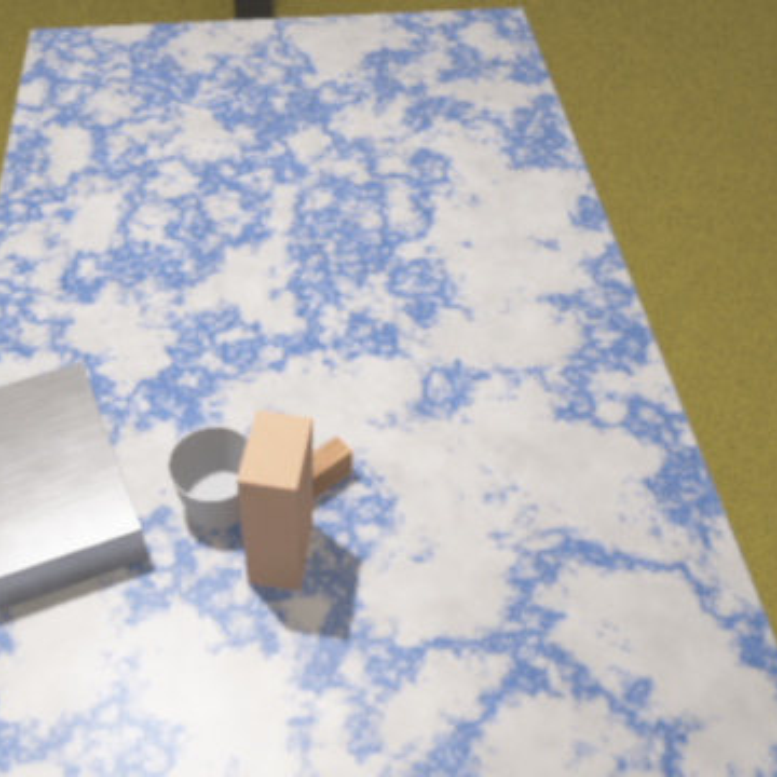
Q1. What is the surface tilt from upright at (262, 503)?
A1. 0 deg.

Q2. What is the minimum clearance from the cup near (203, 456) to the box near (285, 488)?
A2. 0.007 m.

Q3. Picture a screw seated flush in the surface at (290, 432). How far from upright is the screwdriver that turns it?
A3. 0 deg.

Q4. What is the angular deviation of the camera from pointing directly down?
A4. 40 deg.

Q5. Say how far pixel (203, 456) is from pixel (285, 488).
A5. 0.238 m.

